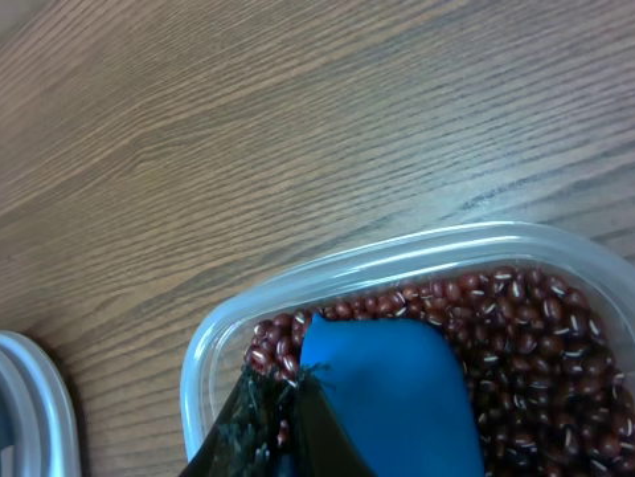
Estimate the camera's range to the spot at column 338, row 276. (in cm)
about 14 cm
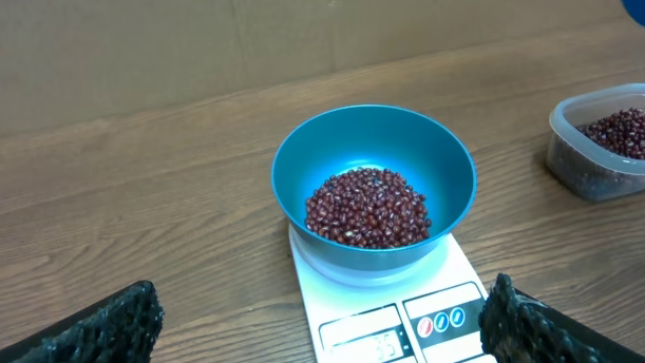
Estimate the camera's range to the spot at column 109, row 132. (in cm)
about 52 cm
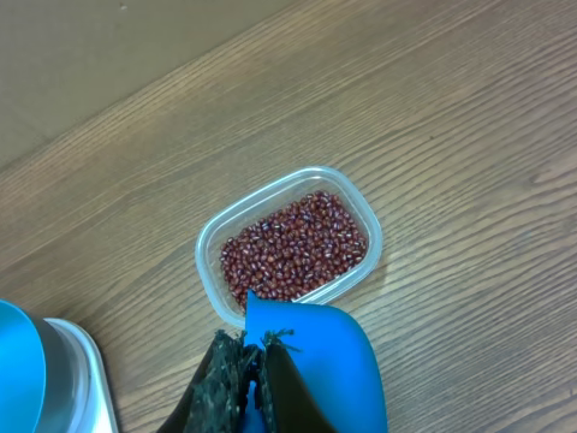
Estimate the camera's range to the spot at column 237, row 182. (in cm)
about 46 cm
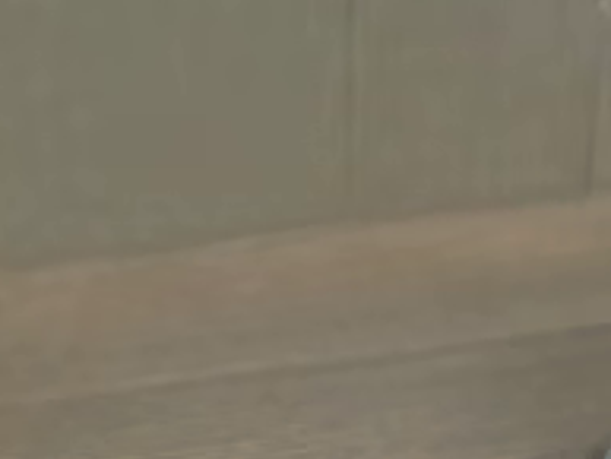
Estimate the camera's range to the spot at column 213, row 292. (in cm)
about 57 cm
